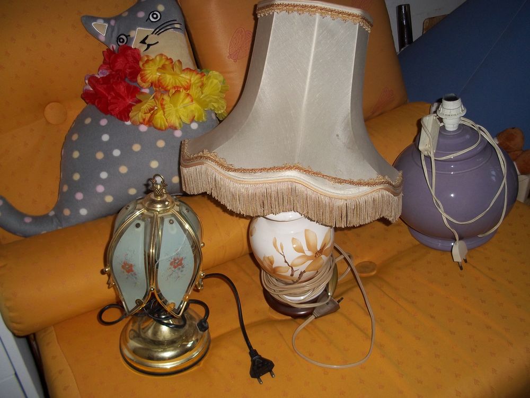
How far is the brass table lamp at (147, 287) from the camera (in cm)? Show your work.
Endpoints: (154, 174), (169, 374)
True size ≈ 25.1 cm
Apparent size = √((169 - 154)² + (374 - 174)²) = 201 px
Focal length ≈ 550 px
Depth = focal length · true size / apparent size = 550 · 25.1 / 201 = 68.7 cm
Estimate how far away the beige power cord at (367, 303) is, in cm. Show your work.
Endpoints: (335, 244), (335, 369)
True size ≈ 17.8 cm
Apparent size = 369 - 244 = 125 px
Depth = focal length · true size / apparent size = 550 · 17.8 / 125 = 78.3 cm
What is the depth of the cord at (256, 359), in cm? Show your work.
Endpoints: (99, 311), (274, 376)
True size ≈ 25.7 cm
Apparent size = √((274 - 99)² + (376 - 311)²) = 187 px
Depth = focal length · true size / apparent size = 550 · 25.7 / 187 = 75.6 cm
